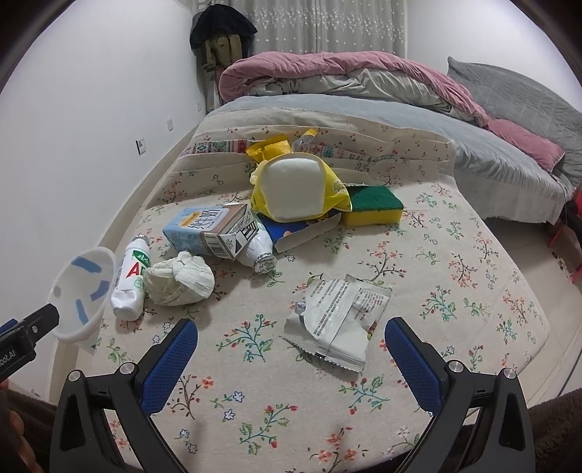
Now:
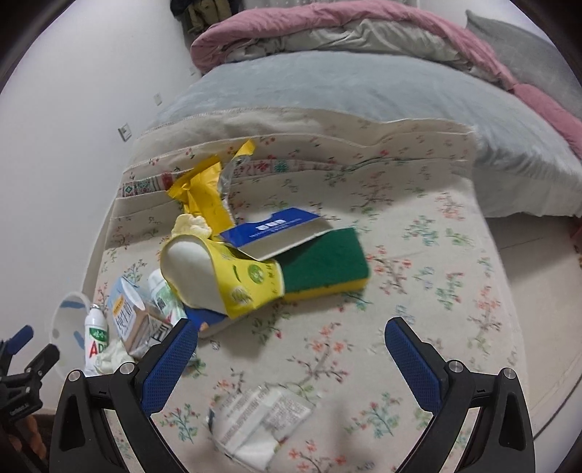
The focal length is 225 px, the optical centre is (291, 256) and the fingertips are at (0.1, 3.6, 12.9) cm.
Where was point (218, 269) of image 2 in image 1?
[323, 167]
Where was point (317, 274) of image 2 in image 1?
[370, 202]
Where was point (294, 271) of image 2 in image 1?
[355, 200]
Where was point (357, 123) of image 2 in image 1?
[380, 127]
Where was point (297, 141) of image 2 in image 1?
[341, 135]
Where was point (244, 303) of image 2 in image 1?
[340, 192]
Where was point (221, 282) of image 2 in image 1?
[328, 174]
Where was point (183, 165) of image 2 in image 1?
[258, 137]
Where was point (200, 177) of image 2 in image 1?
[274, 146]
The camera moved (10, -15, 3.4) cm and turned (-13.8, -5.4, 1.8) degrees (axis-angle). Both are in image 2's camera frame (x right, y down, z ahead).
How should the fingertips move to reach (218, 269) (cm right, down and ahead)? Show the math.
Match in image 1: (323, 167)
Lens distortion: small
With the camera's turn undone = (323, 167) rotated by (13.8, 5.4, -1.8) degrees = (347, 92)
Shift in y = 92 - 269 = -177 px
Pixels from centre = 92 - 256 = -164 px
Depth = (focal length × move down - pixels from centre × move ahead) / shift = (225 × (-15) - (-164) × 3.4) / (-177) = (-3375 - (-557.6)) / (-177) = -2817.4 / (-177) = 15.9 cm
Right of the camera ≈ -5.4 cm
Down from the camera ≈ 0.9 cm
From the fingertips = (right, down, depth) - fingertips = (-5.4, 0.9, 15.9) - (0.1, 3.6, 12.9) = (-5.5, -2.7, 3.0) cm
Is that point where the fingertips would close? no
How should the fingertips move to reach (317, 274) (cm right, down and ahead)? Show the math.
Match in image 1: (370, 202)
Lens distortion: small
With the camera's turn undone = (370, 202) rotated by (13.8, 5.4, -1.8) degrees = (401, 133)
Shift in y = 133 - 274 = -141 px
Pixels from centre = 133 - 256 = -123 px
Depth = (focal length × move down - pixels from centre × move ahead) / shift = (225 × (-15) - (-123) × 3.4) / (-141) = (-3375 - (-418.2)) / (-141) = -2956.8 / (-141) = 21.0 cm
Right of the camera = (x - centre x) × depth / focal length = (317 - 291) × 21.0 / 225 = 2.4 cm
Down from the camera = (y - centre y) × depth / focal length = (274 - 256) × 21.0 / 225 = 1.7 cm
From the fingertips = (right, down, depth) - fingertips = (2.4, 1.7, 21.0) - (0.1, 3.6, 12.9) = (2.3, -1.9, 8.1) cm
Is that point where the fingertips would close? no
